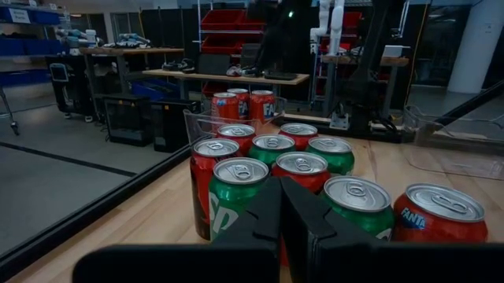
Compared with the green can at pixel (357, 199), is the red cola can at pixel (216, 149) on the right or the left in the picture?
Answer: left
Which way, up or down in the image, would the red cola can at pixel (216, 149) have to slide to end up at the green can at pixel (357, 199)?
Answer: down
